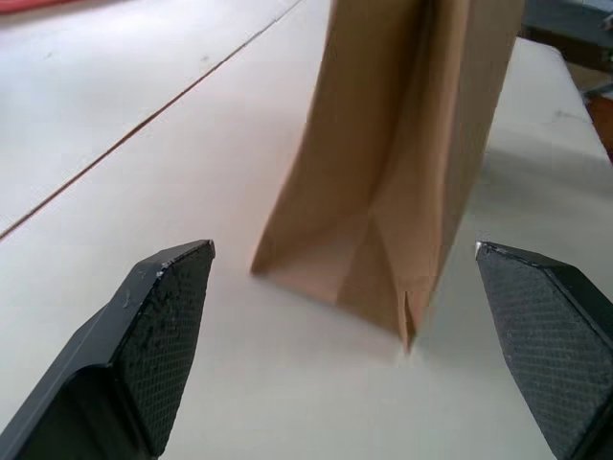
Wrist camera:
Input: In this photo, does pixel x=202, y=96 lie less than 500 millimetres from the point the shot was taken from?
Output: Yep
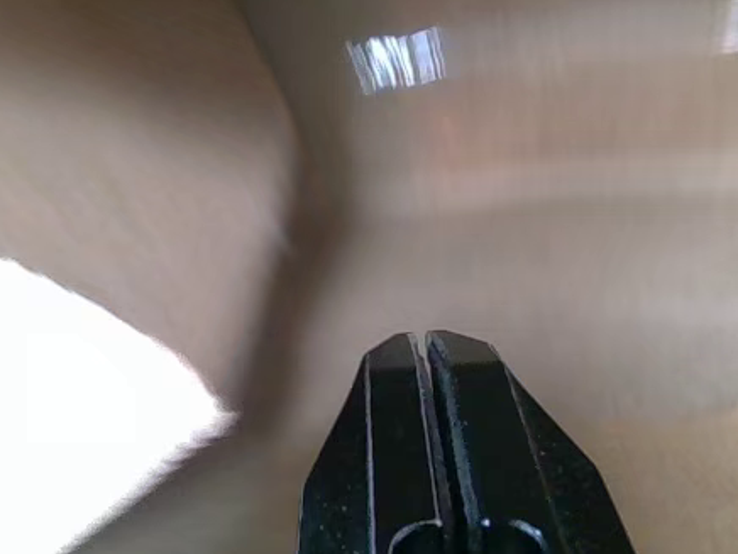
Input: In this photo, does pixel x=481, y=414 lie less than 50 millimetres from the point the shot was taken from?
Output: Nope
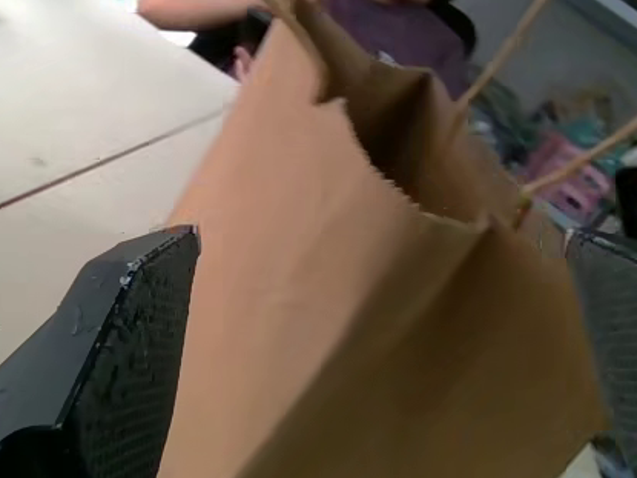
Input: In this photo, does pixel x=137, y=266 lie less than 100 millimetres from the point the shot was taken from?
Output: Yep
